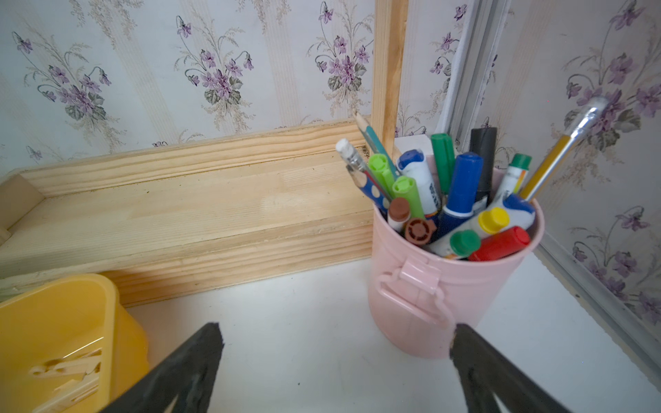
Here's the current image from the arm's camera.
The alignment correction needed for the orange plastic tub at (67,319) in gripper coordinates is 9.0 in to the left and 3.2 in down.
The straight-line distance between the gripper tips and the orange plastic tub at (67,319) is 10.0 in.
